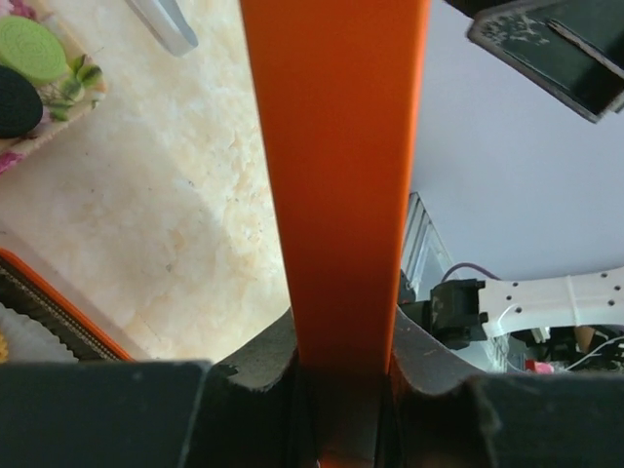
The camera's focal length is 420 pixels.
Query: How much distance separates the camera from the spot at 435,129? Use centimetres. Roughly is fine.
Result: 76 cm
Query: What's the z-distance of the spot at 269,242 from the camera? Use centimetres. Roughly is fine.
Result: 47 cm
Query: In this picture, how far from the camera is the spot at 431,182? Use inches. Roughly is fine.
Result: 33 in
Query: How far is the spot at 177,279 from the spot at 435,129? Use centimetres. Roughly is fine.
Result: 57 cm
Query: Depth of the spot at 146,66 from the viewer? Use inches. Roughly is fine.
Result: 15 in
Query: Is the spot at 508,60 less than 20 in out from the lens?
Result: Yes
